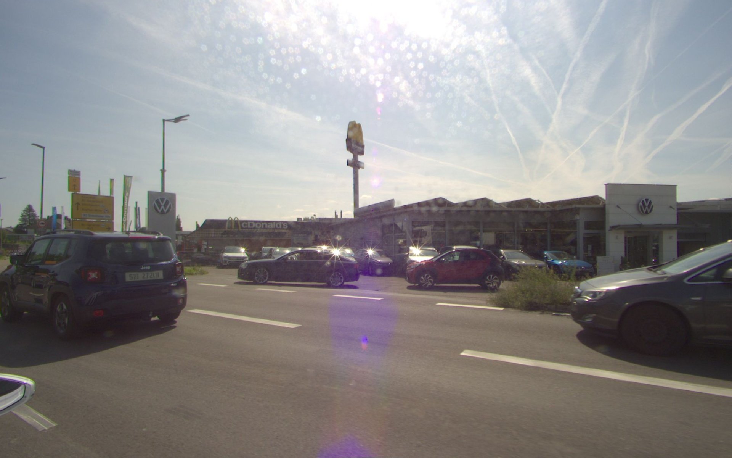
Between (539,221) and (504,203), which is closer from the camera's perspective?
(539,221)

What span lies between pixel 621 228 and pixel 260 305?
62.0 ft

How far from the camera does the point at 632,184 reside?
68.1 ft

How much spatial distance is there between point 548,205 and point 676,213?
661cm

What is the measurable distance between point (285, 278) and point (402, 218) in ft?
36.5

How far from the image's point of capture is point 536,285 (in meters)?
8.15

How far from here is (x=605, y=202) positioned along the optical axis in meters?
23.0

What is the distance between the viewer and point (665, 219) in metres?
21.1

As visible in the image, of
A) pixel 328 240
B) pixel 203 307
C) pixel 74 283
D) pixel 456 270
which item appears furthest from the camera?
pixel 328 240

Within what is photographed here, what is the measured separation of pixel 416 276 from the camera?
14183 mm

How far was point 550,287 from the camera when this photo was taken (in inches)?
305

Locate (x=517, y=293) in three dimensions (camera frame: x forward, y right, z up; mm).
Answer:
(8297, 3353, -1232)

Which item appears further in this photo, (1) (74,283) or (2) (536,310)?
(2) (536,310)

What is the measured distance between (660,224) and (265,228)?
3280 cm

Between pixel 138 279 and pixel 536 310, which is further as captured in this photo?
pixel 536 310

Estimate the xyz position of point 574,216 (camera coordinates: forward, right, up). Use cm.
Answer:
(2190, 1216, 108)

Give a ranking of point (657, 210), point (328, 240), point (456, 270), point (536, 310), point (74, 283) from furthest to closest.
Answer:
point (328, 240)
point (657, 210)
point (456, 270)
point (536, 310)
point (74, 283)

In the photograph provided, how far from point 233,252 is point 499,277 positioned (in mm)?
19726

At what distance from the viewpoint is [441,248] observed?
21.5 m

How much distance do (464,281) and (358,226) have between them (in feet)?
52.8

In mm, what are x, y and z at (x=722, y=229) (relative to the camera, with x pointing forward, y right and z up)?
(26004, 24737, 444)

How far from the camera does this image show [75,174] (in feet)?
73.6

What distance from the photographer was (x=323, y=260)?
14235mm
